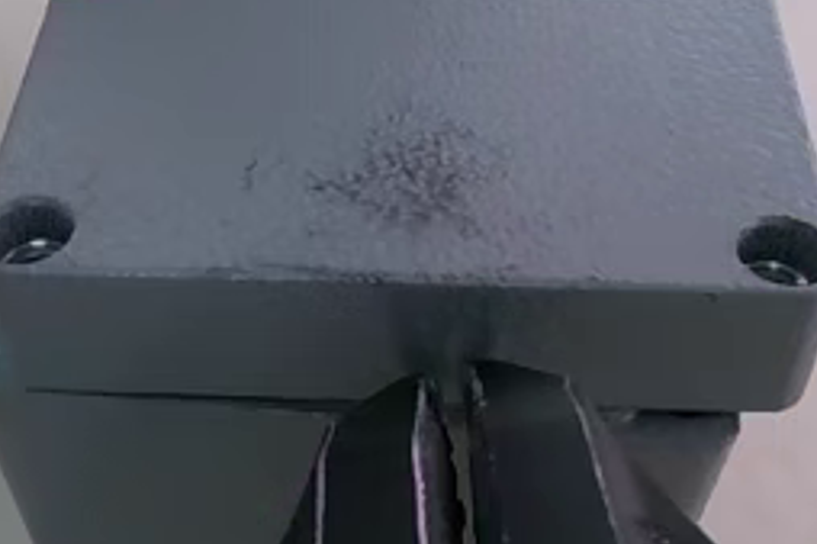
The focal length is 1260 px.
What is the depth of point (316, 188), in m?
0.100
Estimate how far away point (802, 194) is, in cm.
9.9
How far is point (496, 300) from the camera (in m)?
0.095
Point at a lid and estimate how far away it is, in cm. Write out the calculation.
Position in the image: (410, 82)
Edges: (21, 95), (802, 113)
Apparent span = sqrt((802 - 21)**2 + (113 - 95)**2) = 781 px
Real span ~ 6.7 cm
Depth = focal length * real span / apparent span = 1260 * 6.7 / 781 = 10.8 cm
